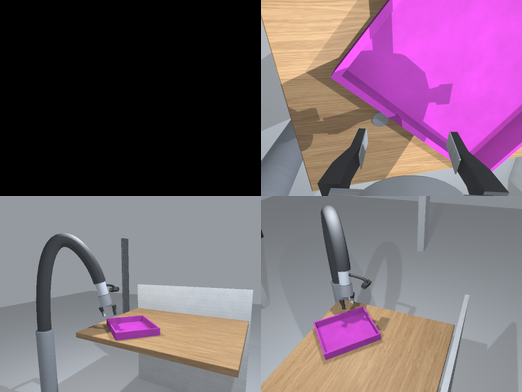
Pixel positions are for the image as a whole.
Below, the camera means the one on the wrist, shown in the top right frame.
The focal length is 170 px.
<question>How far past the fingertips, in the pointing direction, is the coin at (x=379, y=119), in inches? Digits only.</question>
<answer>2.6</answer>
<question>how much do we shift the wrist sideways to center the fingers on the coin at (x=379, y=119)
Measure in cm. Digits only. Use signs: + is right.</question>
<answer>-3.3</answer>
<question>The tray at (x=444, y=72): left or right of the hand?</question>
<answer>right</answer>
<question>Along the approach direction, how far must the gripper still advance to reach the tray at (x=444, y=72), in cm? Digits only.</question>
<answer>9.2</answer>
